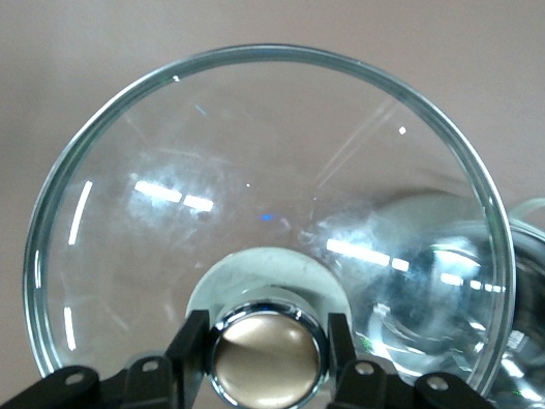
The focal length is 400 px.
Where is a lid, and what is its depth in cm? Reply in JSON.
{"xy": [118, 239], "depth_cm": 21.8}
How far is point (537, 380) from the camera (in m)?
0.384
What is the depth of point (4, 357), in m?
0.547
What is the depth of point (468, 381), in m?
0.205
